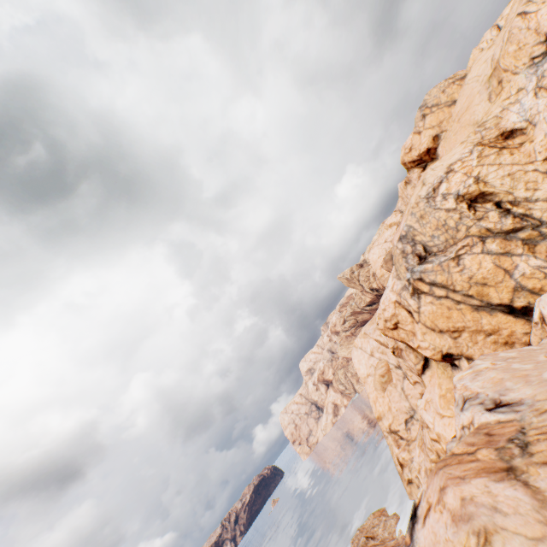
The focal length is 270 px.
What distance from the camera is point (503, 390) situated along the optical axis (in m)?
11.1

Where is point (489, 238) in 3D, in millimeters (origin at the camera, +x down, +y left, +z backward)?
(-2782, -16928, -21453)

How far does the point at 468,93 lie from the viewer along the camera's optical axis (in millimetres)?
30812

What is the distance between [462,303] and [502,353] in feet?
34.2

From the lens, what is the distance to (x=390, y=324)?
3206cm

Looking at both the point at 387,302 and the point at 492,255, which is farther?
the point at 387,302

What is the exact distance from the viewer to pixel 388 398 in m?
49.4

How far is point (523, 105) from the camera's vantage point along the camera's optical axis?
22.8m

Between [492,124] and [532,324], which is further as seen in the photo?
[492,124]

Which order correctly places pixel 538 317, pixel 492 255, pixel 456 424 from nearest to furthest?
pixel 456 424 → pixel 538 317 → pixel 492 255

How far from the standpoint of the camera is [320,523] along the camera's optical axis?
220 feet

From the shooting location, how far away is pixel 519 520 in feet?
20.3

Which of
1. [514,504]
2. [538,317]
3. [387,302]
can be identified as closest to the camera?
[514,504]

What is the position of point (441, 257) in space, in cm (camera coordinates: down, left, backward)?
(-141, -1499, -2441)

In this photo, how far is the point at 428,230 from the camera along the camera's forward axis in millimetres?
25406

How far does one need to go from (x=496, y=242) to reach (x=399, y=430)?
40099mm

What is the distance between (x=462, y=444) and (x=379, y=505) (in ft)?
174

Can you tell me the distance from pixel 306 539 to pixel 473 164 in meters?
87.8

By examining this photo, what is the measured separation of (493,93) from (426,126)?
16.6m

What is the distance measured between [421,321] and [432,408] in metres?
10.6

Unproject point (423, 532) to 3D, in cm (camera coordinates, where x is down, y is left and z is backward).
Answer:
(772, -448, -817)

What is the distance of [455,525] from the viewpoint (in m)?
7.11
